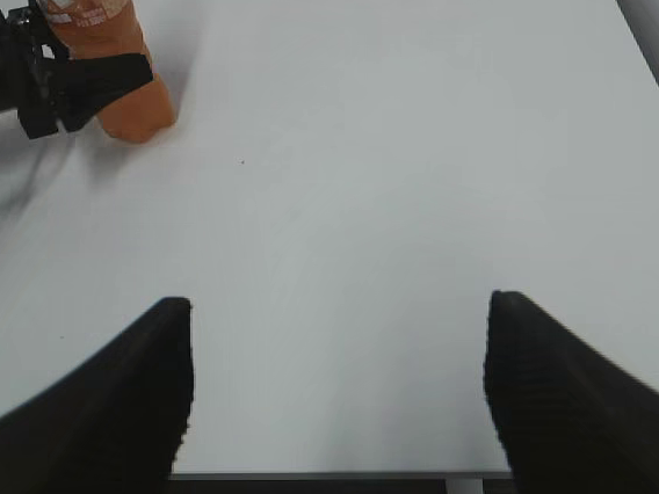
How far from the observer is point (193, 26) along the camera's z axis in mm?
586

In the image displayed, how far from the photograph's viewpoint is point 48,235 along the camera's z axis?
0.45m

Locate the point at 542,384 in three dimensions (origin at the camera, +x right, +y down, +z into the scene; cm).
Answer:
(3.4, 2.2, 9.3)

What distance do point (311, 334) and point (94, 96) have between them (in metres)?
0.24

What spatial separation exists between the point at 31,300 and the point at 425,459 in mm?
290

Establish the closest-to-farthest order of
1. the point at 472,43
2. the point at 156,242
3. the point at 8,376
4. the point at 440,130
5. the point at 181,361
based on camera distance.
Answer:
the point at 181,361
the point at 8,376
the point at 156,242
the point at 440,130
the point at 472,43

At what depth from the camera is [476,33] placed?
1.807ft

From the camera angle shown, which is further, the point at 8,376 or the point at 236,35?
the point at 236,35

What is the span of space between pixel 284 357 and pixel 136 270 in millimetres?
133

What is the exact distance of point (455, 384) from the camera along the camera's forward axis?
0.36 metres

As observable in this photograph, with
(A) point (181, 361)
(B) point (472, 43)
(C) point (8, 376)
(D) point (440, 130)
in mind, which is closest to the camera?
(A) point (181, 361)

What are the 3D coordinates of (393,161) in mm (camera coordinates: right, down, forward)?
(53, -70, 465)

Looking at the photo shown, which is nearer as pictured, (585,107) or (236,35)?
(585,107)

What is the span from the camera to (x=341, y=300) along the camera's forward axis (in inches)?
15.66

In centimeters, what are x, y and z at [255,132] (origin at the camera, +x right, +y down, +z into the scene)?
(-6.4, -10.0, 49.4)

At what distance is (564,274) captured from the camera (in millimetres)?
396

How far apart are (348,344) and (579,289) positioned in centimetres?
16.3

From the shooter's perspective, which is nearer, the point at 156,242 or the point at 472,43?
the point at 156,242

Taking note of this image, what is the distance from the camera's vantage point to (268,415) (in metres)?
0.36

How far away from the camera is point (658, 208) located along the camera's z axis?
1.380 feet

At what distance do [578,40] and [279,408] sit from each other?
1.440 feet

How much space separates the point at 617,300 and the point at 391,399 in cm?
16.8

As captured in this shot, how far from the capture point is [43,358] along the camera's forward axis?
0.39 m
